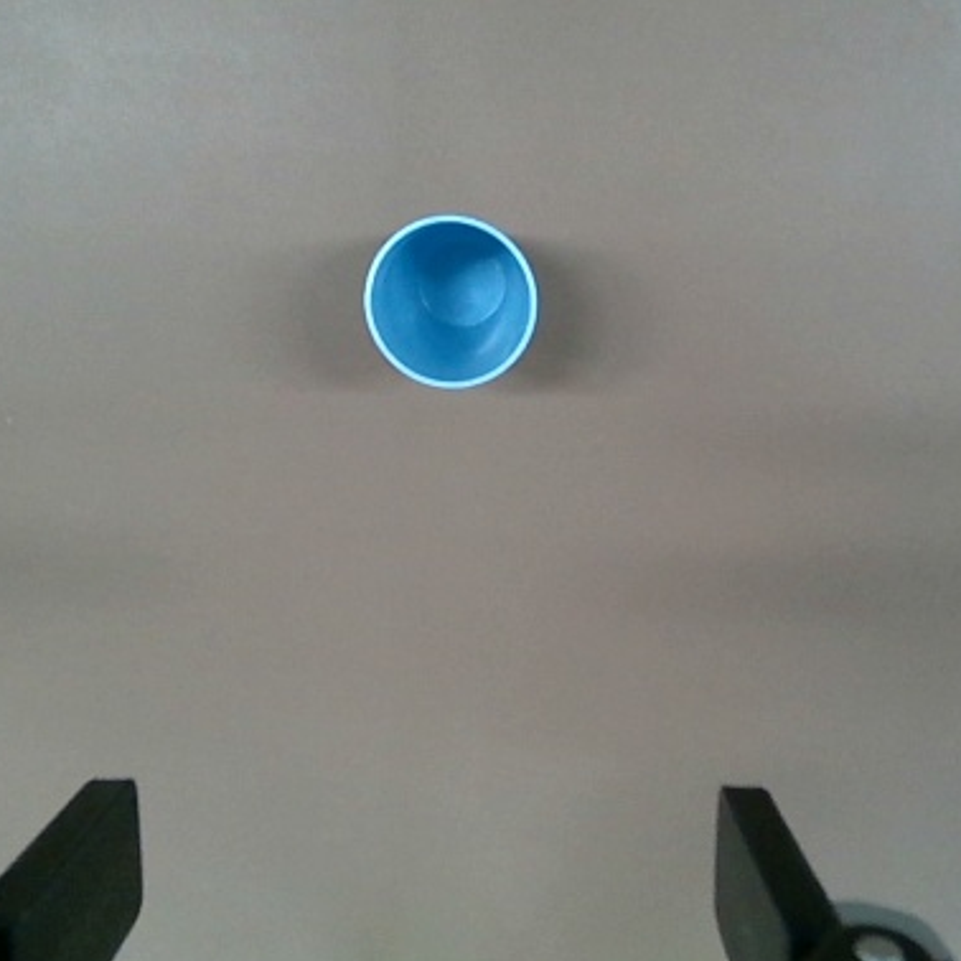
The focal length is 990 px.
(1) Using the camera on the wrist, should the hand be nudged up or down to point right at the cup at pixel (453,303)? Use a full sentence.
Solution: For pointing at the cup at pixel (453,303), the required shift in the wrist image is up.
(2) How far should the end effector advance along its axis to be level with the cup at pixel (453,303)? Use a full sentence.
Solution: Projected onto the approach axis, the distance from the fingertips to the cup at pixel (453,303) comes to 39.7 cm.
